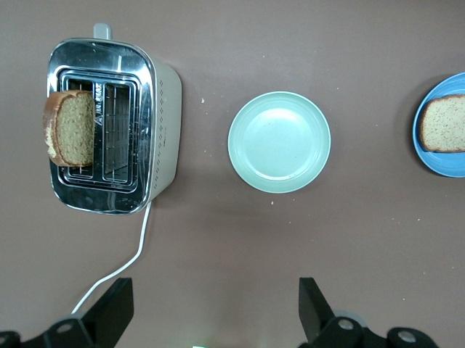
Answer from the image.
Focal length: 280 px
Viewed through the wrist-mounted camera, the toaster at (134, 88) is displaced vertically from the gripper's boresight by 16.3 centimetres up.
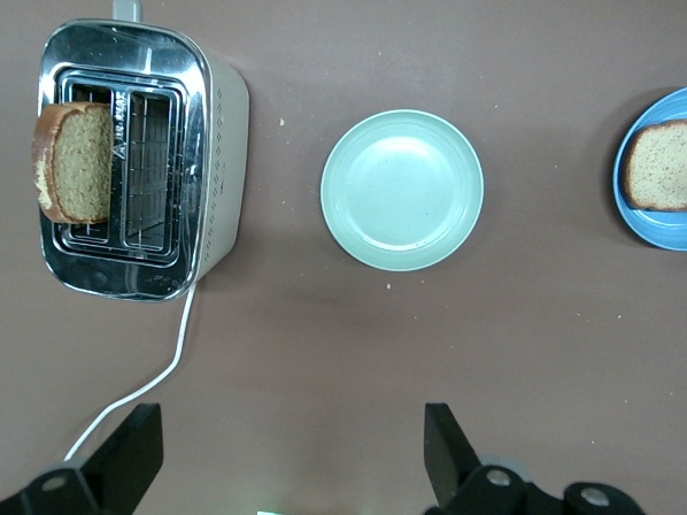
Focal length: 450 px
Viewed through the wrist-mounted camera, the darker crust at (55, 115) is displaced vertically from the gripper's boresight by 14.8 centimetres up.
